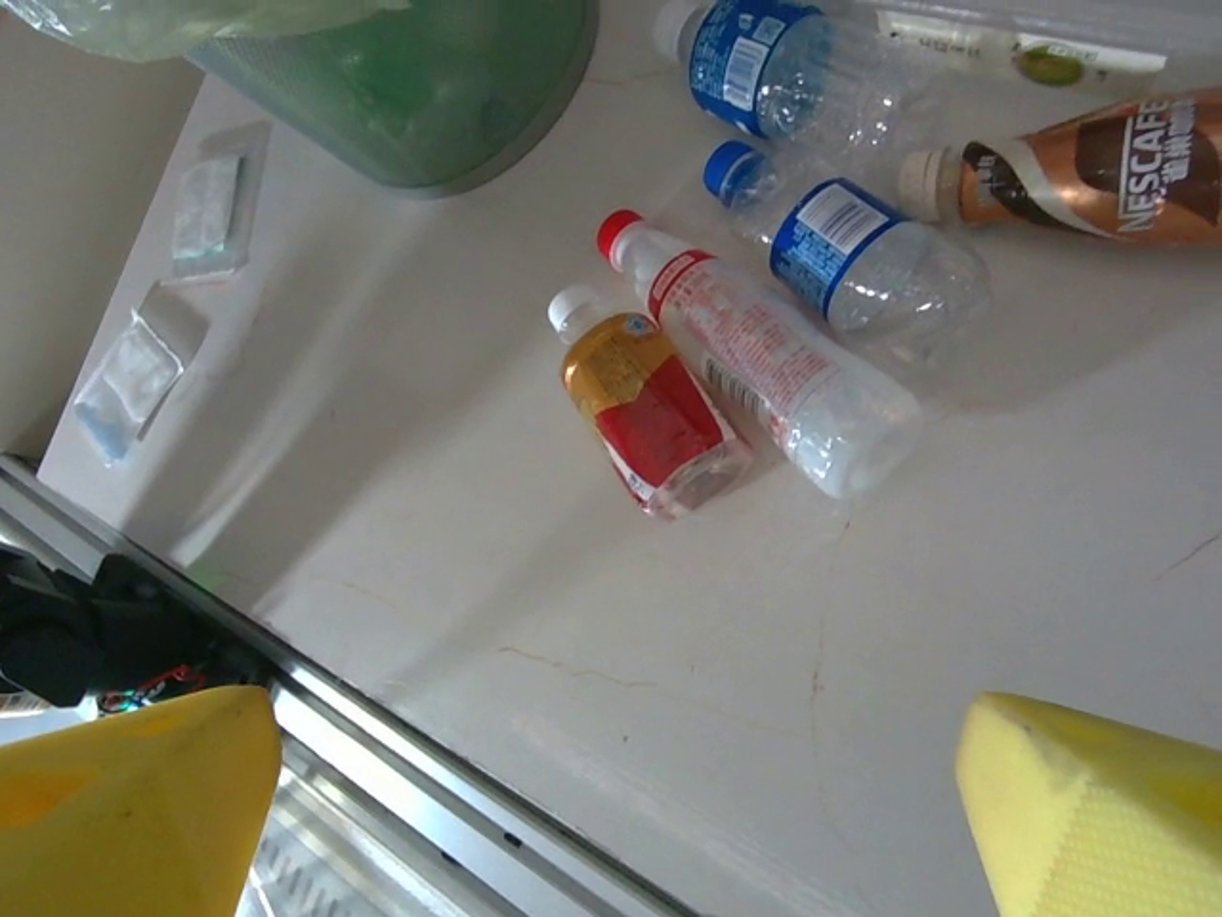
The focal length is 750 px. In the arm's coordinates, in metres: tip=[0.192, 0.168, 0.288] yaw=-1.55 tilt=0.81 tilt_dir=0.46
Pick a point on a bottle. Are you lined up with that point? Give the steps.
Bottle: at (842, 421)
Where the gripper would land if it went straight down: (862, 671)
Offset right in the picture ≈ 0.006 m (measured parallel to the ground, though from here the point appears left of the landing spot)
Offset up in the picture ≈ 0.100 m
Picture right, in the arm's axes = (cos(yaw), sin(yaw)) = (cos(-1.55), sin(-1.55)) = (0.021, -1.000)
Picture up, in the arm's axes = (-sin(yaw), cos(yaw)) = (1.000, 0.021)
Move = offset right × picture right + offset up × picture up = 0.006 × (0.021, -1.000) + 0.100 × (1.000, 0.021) = (0.100, -0.004) m
Goal = tip + move = (0.192, 0.168) + (0.100, -0.004) = (0.292, 0.164) m
Length of the move = √(0.100² + (-0.004)²) = 0.100 m
Lined up (within 0.02 m)? 0.100 ≥ 0.02, so no
